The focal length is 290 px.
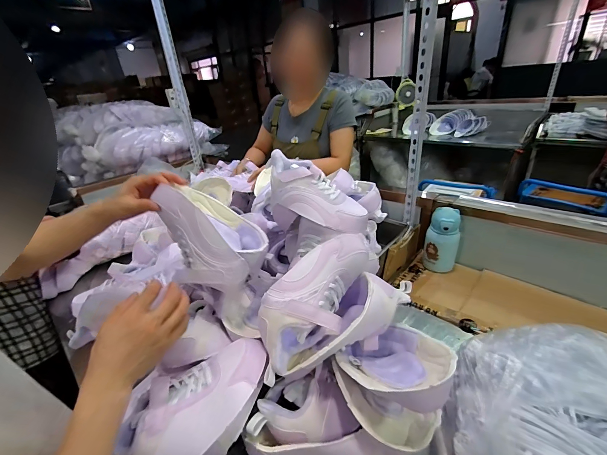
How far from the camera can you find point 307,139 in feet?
3.69

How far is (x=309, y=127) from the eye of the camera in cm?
111.6

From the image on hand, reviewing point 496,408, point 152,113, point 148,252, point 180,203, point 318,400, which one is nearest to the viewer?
point 496,408

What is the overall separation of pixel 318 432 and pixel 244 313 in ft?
0.87

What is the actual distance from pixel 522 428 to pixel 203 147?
6.132 ft

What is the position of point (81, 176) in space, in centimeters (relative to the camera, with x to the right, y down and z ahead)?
(-146.9, -33.7, 192.6)

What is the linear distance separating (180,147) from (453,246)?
56.35 inches

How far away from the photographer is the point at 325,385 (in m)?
0.45

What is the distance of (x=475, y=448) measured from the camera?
37.1 centimetres

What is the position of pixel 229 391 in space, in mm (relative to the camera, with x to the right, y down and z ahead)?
(-103, 227, 403)

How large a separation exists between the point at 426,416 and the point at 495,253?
0.54 m

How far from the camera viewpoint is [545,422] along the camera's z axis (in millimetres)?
351

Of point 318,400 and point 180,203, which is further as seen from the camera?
point 180,203

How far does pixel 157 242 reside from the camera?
0.98m

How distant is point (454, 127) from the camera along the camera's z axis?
2.36 meters

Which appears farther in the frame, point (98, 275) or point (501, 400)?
point (98, 275)

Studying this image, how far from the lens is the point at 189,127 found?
5.095 ft

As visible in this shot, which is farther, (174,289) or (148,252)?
(148,252)

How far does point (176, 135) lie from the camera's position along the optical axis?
1.52 m

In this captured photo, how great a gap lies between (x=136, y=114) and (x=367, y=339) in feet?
5.80

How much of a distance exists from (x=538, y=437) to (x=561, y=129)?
252.6cm

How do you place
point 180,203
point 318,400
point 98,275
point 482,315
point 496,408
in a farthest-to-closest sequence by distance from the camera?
point 98,275 > point 482,315 > point 180,203 > point 318,400 > point 496,408

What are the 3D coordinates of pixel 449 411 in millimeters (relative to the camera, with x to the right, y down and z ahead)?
(218, 275, 437)
